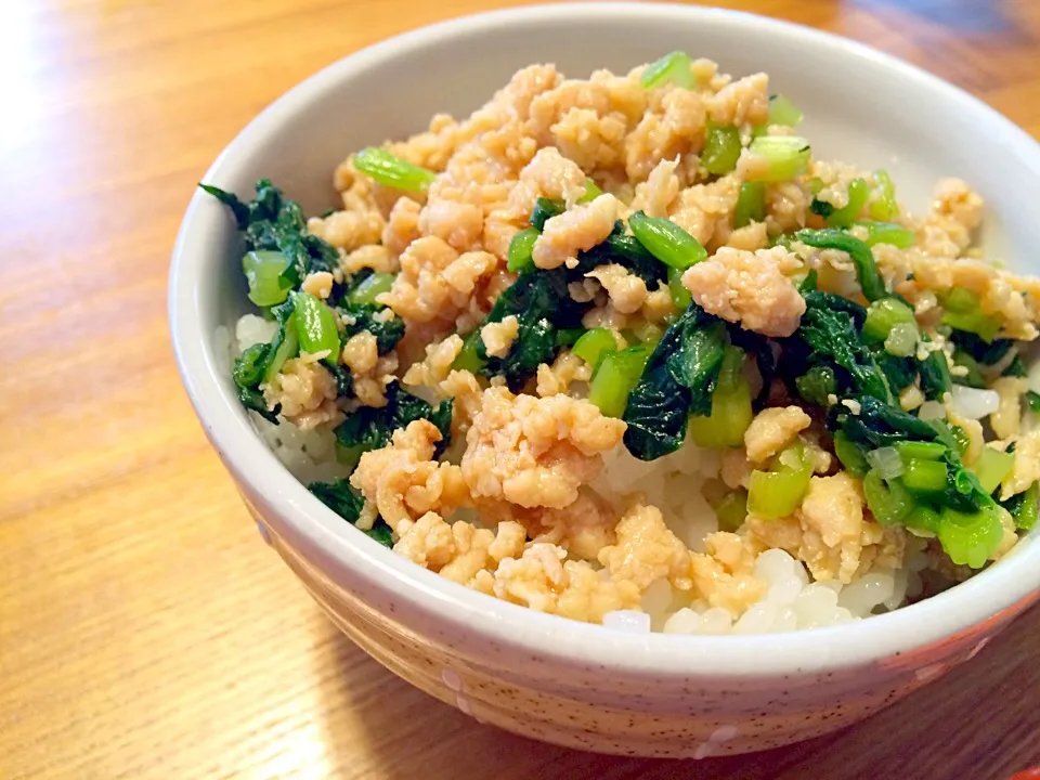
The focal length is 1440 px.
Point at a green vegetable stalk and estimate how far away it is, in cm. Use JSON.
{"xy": [392, 170], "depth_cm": 24.8}
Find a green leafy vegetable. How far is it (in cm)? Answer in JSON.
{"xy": [675, 385], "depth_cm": 20.9}
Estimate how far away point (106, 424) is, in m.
0.28
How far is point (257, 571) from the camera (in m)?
0.25
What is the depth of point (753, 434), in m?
0.21
